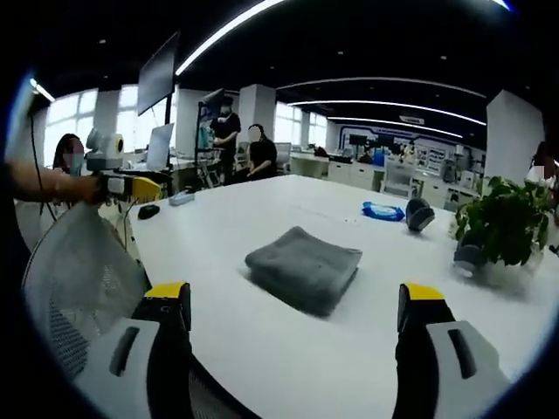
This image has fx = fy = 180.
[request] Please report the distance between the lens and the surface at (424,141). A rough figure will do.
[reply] 5.0 m
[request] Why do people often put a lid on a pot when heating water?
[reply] A lid keeps heat in, so the water boils sooner.
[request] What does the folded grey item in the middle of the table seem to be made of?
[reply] It seems to be made of soft fabric.
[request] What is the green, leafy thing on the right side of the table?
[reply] It is a plant.
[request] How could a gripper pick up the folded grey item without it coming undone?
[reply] Grip all of its layers together near the folded edge and lift it slowly while keeping it level.
